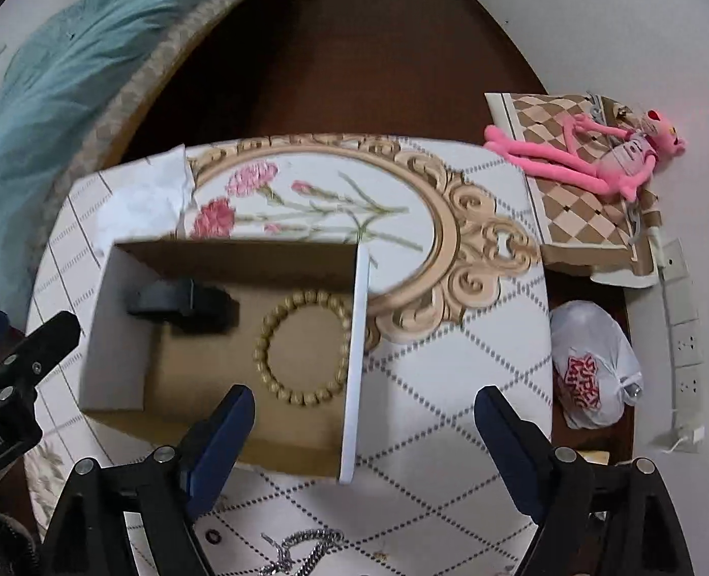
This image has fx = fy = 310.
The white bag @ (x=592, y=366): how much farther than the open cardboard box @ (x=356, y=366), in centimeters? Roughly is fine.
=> 31
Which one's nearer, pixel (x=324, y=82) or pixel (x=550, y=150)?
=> pixel (x=550, y=150)
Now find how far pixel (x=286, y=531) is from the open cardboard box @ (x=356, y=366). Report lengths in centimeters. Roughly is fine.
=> 15
